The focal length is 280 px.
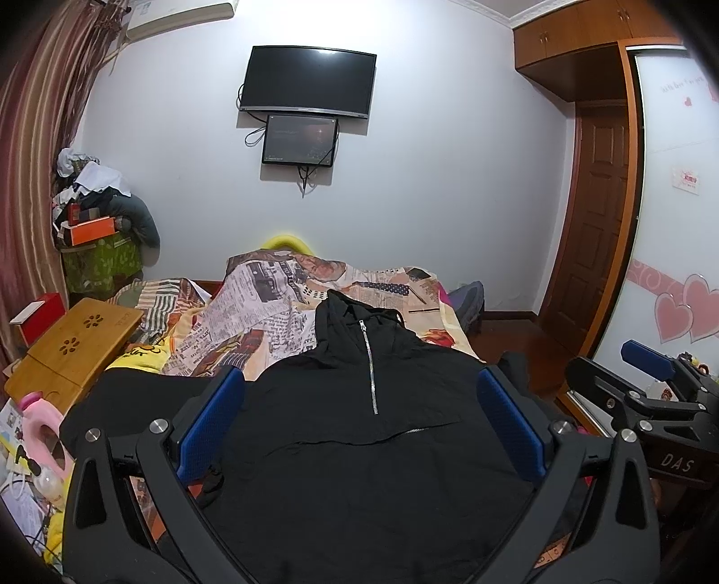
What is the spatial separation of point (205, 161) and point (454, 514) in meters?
1.763

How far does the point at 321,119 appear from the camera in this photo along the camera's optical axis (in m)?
1.268

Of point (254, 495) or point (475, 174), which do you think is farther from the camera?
point (475, 174)

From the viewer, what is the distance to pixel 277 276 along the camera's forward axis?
79.8 cm

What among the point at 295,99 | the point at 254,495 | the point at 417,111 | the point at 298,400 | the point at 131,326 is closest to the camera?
the point at 254,495

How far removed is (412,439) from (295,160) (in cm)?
140.9

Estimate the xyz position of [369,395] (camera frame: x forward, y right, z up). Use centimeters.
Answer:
(43.3, 1.4, -17.6)

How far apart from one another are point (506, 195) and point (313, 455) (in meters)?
1.988

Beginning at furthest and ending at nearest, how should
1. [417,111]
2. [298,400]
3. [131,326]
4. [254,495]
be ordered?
[417,111] → [131,326] → [298,400] → [254,495]

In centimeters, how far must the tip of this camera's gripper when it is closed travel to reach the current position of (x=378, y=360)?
39.0

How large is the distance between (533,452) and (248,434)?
0.380m

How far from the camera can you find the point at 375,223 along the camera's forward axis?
5.356 feet

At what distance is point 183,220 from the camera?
139.0 cm

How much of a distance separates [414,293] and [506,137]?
1485 mm

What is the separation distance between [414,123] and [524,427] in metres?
1.722

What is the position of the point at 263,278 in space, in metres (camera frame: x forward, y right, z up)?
(0.765, -0.281, 0.031)

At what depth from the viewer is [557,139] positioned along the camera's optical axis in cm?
157.4

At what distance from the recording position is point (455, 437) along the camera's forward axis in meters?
0.318

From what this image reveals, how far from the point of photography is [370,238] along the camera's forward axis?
166.8 centimetres

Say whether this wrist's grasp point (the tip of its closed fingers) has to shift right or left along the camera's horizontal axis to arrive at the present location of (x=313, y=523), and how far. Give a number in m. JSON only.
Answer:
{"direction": "left", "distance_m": 0.049}

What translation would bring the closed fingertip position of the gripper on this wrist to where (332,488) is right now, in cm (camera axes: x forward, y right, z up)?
(12.7, -3.3, -19.6)

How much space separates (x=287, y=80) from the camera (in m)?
1.139

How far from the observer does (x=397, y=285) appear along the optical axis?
3.071ft

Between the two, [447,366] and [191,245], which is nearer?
[447,366]

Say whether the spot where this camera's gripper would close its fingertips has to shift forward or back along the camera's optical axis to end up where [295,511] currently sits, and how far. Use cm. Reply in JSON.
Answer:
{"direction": "forward", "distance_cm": 9.1}

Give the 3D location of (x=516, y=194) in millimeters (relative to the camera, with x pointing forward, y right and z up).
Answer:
(1707, 1138, 693)

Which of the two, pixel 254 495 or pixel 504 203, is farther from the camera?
pixel 504 203
